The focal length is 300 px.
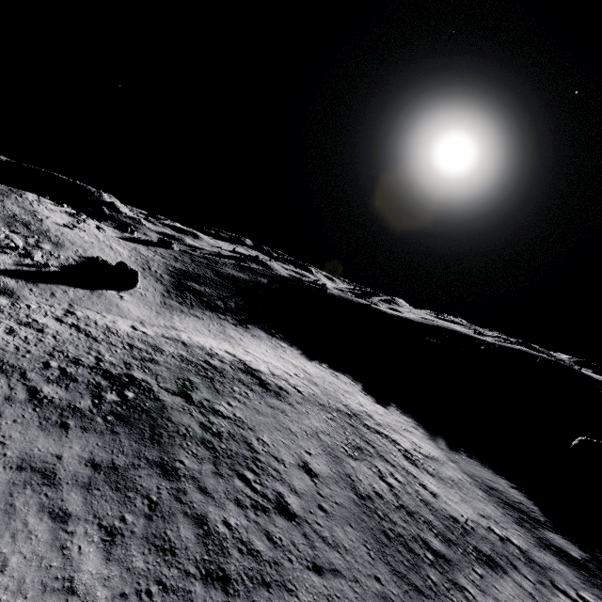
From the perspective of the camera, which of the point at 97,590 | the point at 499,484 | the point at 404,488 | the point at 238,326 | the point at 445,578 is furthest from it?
the point at 238,326

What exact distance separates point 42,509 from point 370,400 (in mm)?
24424

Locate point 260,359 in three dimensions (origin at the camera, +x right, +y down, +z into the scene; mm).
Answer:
(-3830, 5502, 28172)

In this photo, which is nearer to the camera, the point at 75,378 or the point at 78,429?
the point at 78,429

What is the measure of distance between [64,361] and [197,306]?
21.9 m

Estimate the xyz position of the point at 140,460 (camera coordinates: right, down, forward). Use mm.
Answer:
(-6627, 6588, 12438)

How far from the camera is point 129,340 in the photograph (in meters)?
22.5

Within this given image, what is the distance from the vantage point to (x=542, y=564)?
50.6ft

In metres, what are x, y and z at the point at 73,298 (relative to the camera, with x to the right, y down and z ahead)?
(-19.93, -0.21, 26.41)

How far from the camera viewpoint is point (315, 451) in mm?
17125

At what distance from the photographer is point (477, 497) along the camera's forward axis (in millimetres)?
19297

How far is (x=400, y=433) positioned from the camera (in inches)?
940

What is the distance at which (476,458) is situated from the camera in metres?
24.3

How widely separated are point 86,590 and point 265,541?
5.48 meters

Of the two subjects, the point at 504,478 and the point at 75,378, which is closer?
the point at 75,378

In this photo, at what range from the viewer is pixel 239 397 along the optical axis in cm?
1973

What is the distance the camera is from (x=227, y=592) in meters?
9.08

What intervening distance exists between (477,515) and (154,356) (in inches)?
891

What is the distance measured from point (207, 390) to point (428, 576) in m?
14.2

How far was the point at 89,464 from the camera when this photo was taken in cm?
1148

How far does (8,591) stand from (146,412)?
8.03 m

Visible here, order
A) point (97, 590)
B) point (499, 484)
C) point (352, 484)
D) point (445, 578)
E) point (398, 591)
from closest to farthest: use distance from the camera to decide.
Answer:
point (97, 590), point (398, 591), point (445, 578), point (352, 484), point (499, 484)

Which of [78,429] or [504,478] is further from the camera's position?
[504,478]
